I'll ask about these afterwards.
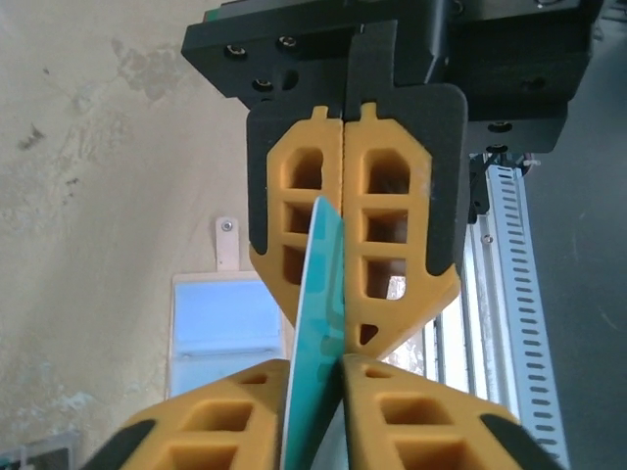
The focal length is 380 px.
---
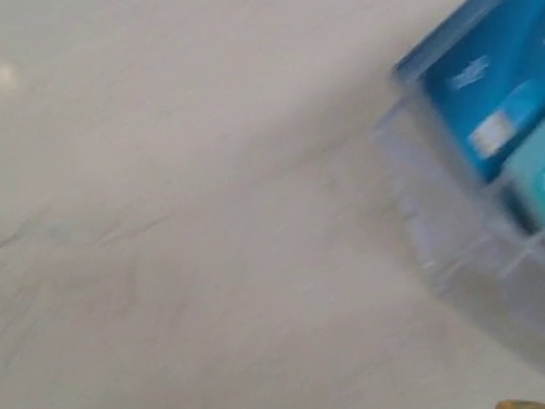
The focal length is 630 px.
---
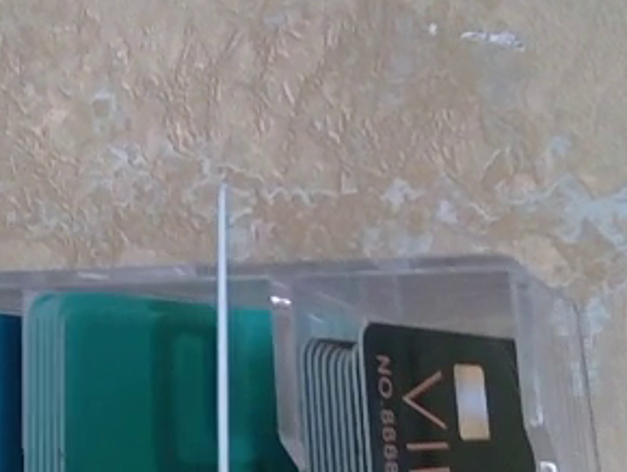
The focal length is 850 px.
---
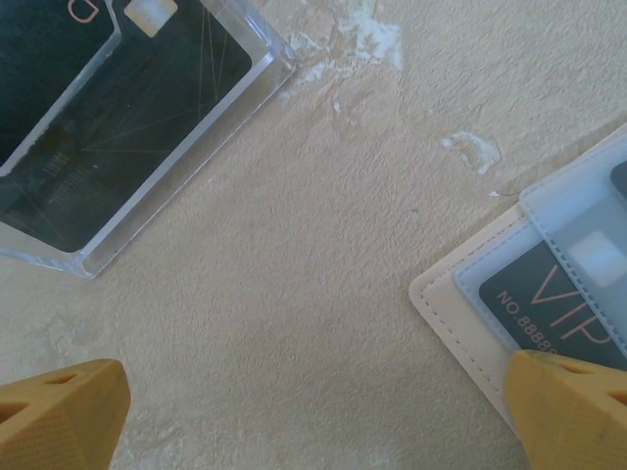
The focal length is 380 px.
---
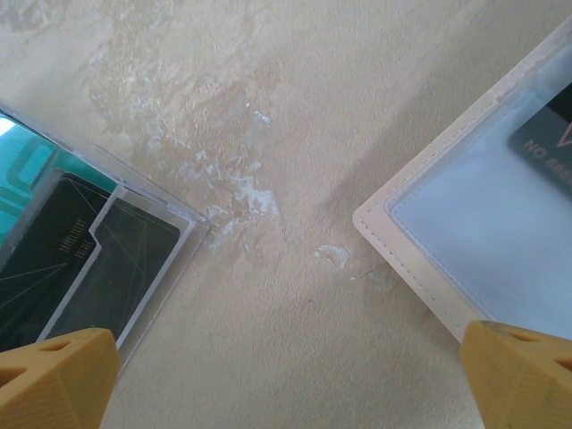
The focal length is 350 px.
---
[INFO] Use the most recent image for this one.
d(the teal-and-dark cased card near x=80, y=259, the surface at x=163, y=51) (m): 0.13
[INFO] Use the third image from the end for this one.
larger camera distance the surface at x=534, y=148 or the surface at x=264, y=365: surface at x=534, y=148
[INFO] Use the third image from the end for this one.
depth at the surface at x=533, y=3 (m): 0.18
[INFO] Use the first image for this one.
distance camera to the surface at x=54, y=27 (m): 0.48
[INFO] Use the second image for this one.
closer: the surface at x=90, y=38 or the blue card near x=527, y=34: blue card near x=527, y=34
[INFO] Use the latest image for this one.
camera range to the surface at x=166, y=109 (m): 0.20
